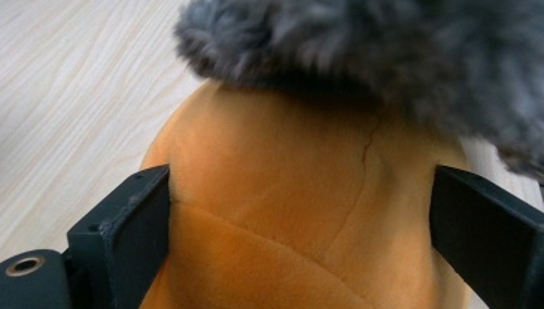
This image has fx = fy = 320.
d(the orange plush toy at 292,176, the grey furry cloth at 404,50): 4.1 cm
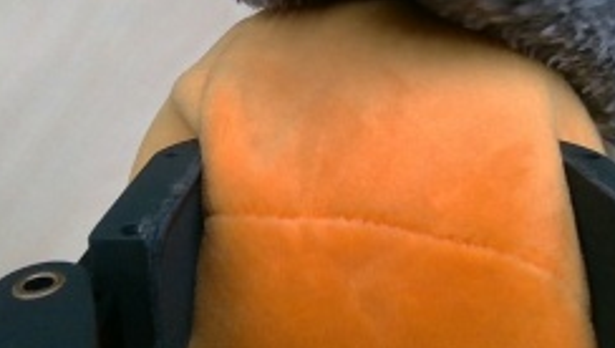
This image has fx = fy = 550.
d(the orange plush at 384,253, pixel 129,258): 3.3 cm
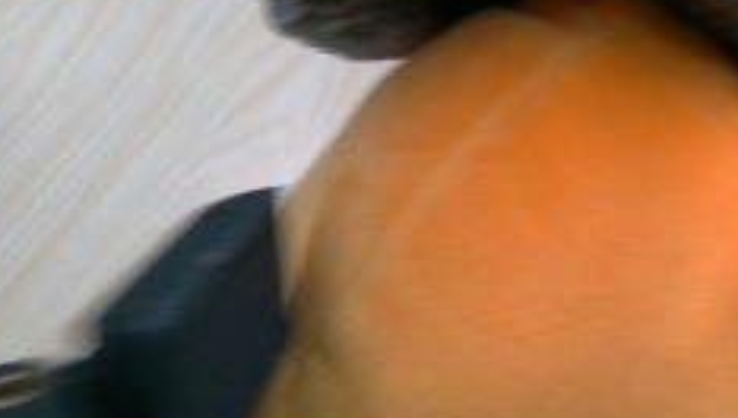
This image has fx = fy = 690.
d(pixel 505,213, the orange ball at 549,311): 1.3 cm
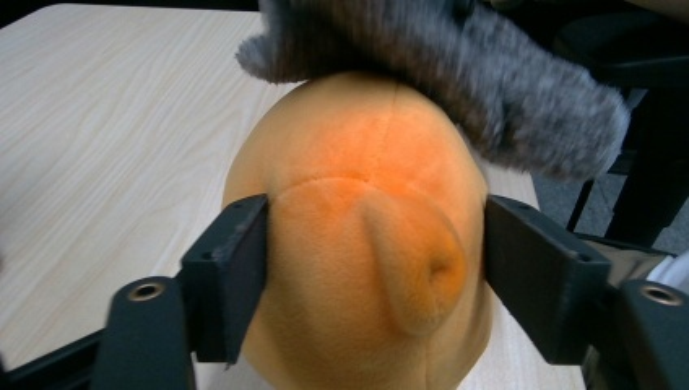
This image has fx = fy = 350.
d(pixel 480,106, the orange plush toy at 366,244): 7.5 cm
